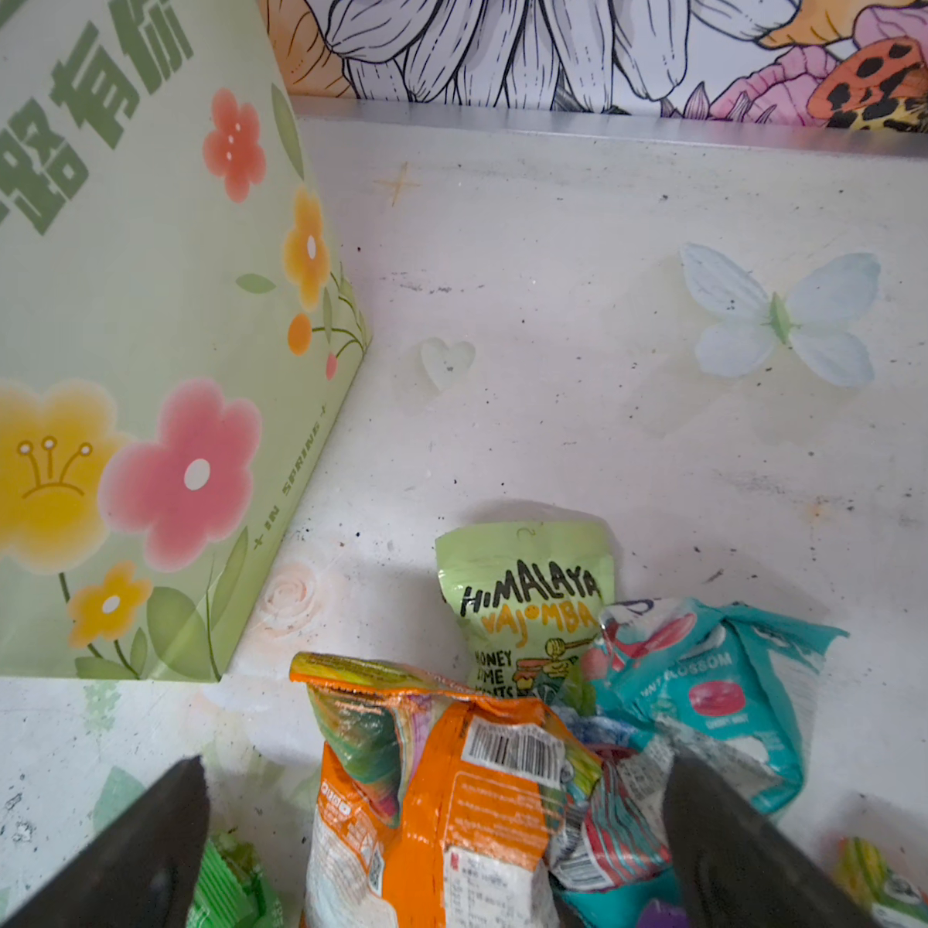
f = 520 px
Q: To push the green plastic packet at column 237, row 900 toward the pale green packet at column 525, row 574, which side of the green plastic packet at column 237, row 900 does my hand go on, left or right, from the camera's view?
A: left
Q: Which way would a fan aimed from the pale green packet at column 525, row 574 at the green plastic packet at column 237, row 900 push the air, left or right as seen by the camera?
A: left
